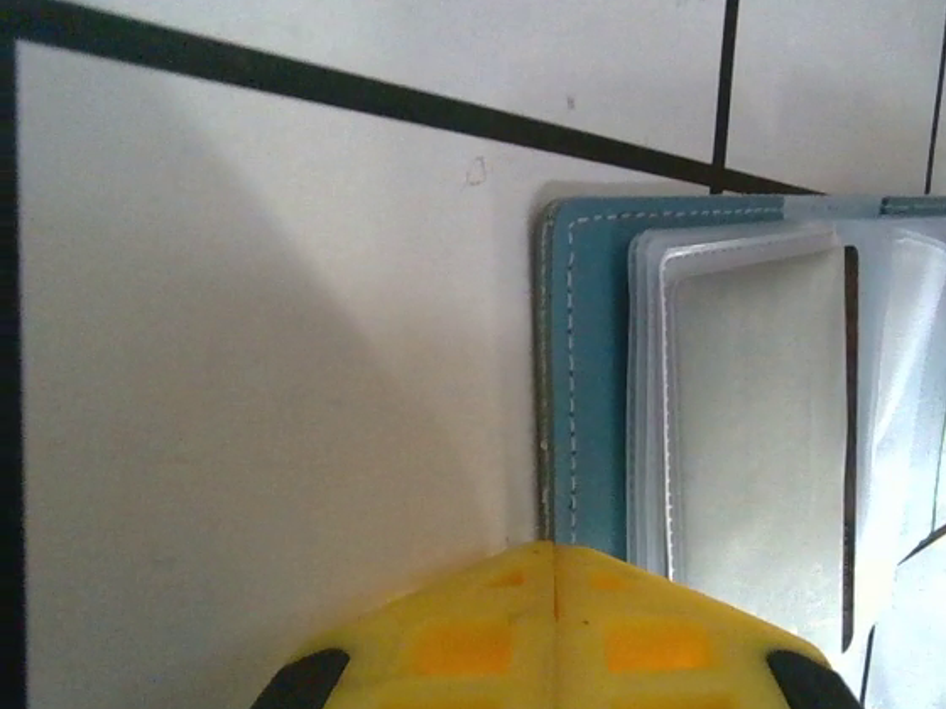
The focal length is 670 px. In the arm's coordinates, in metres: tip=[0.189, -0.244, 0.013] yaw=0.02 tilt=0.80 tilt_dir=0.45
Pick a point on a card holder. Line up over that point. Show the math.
Card holder: at (592, 367)
Going straight down, the gripper lands at: (522, 565)
Error right in the image ≈ 0.008 m
Error up in the image ≈ 0.030 m
Image right, in the arm's axes = (cos(yaw), sin(yaw)) = (cos(0.02), sin(0.02)) = (1.000, 0.020)
Image up, in the arm's axes = (-sin(yaw), cos(yaw)) = (-0.020, 1.000)
Move = error right · image right + error up · image up = 0.008 · (1.000, 0.020) + 0.030 · (-0.020, 1.000) = (0.007, 0.030) m
Target = tip + move = (0.189, -0.244) + (0.007, 0.030) = (0.196, -0.214) m
Distance to move = √(0.007² + 0.030²) = 0.031 m
Lined up before the move (within 0.02 m)? 0.031 ≥ 0.02, so no
